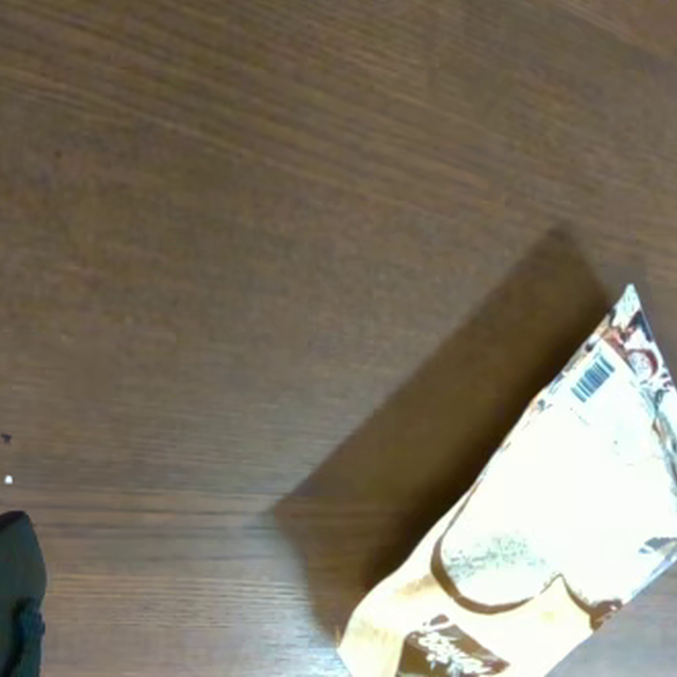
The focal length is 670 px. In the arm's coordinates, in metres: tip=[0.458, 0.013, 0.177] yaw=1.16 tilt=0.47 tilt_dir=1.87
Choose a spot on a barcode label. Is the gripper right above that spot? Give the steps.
Barcode label: pixel (600, 372)
Going straight down, the gripper lands at: (205, 321)
Offset right in the image ≈ 0.183 m
Offset up in the image ≈ -0.033 m
Image right, in the arm's axes = (cos(yaw), sin(yaw)) = (cos(1.16), sin(1.16)) = (0.399, 0.917)
Image up, in the arm's axes = (-sin(yaw), cos(yaw)) = (-0.917, 0.399)
Move = offset right · image right + offset up · image up = 0.183 · (0.399, 0.917) + (-0.033) · (-0.917, 0.399) = (0.103, 0.155) m
Target = tip + move = (0.458, 0.013) + (0.103, 0.155) = (0.561, 0.168) m
Length of the move = √(0.103² + 0.155²) = 0.186 m
Lined up (within 0.02 m)? 0.186 ≥ 0.02, so no
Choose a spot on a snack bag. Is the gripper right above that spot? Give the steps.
Snack bag: pixel (567, 530)
Going straight down, the gripper lands at: (205, 321)
Offset right in the image ≈ 0.165 m
Offset up in the image ≈ -0.107 m
Image right, in the arm's axes = (cos(yaw), sin(yaw)) = (cos(1.16), sin(1.16)) = (0.399, 0.917)
Image up, in the arm's axes = (-sin(yaw), cos(yaw)) = (-0.917, 0.399)
Move = offset right · image right + offset up · image up = 0.165 · (0.399, 0.917) + (-0.107) · (-0.917, 0.399) = (0.164, 0.109) m
Target = tip + move = (0.458, 0.013) + (0.164, 0.109) = (0.622, 0.122) m
Length of the move = √(0.164² + 0.109²) = 0.197 m
Lined up (within 0.02 m)? 0.197 ≥ 0.02, so no
